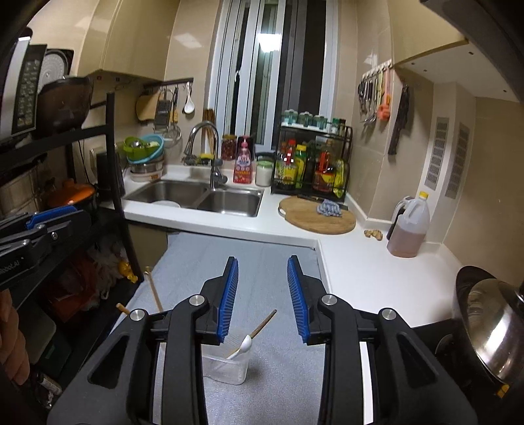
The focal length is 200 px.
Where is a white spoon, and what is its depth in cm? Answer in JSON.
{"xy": [190, 107], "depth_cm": 104.0}
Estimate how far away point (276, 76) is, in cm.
102.4
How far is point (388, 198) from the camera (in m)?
0.698
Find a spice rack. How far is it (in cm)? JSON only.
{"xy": [335, 192], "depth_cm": 102.4}
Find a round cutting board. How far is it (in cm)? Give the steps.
Location: (301, 211)
Opposite edges: (278, 207), (354, 227)
Span in pixels = sqrt((354 - 278)^2 + (227 - 207)^2) = 79 px
Real span ≈ 33.5 cm
Depth = focal length * real span / span in pixels = 200 * 33.5 / 79 = 84.8 cm
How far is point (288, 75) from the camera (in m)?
1.010
